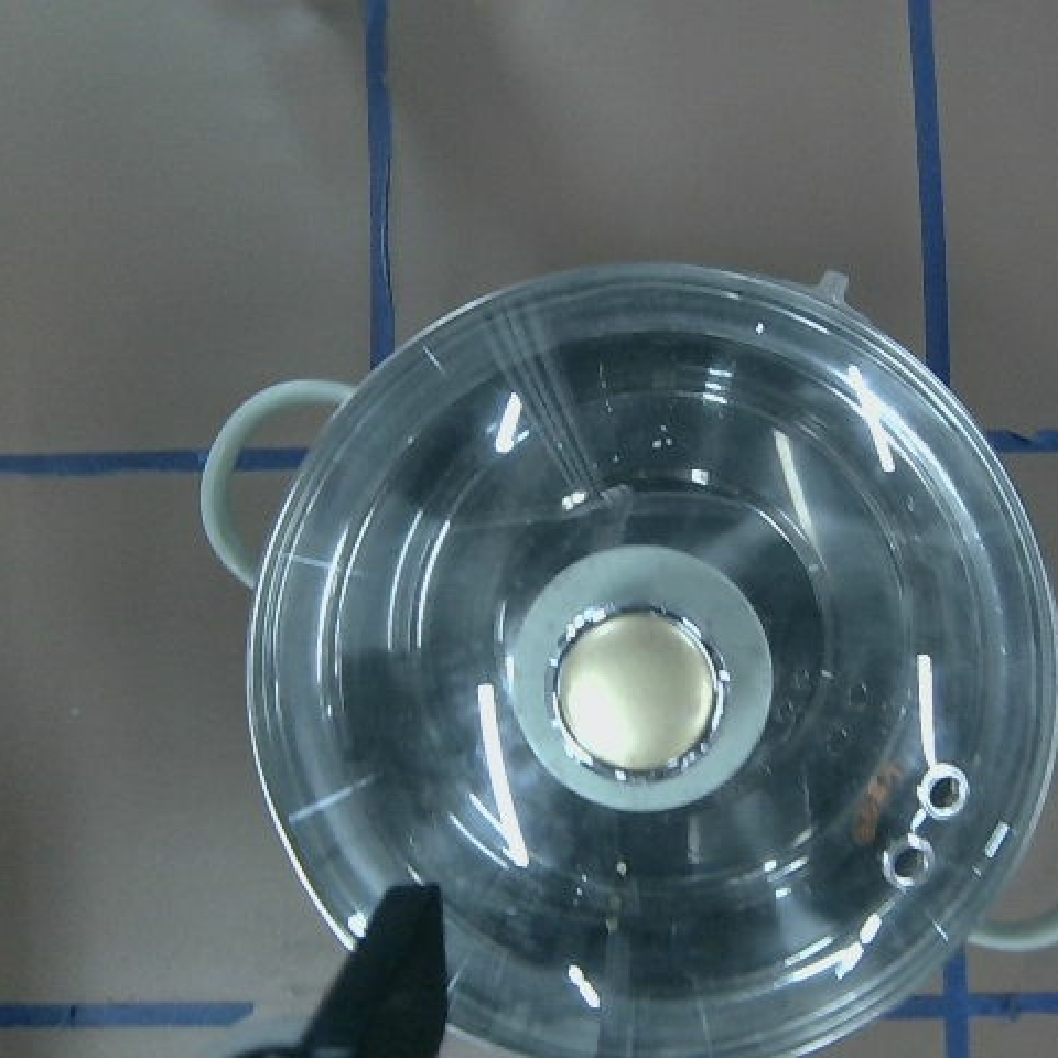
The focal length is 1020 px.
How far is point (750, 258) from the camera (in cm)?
44.2
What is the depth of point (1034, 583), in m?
0.304
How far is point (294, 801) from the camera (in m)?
0.301
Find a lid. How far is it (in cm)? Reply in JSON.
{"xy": [655, 644], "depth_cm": 24.5}
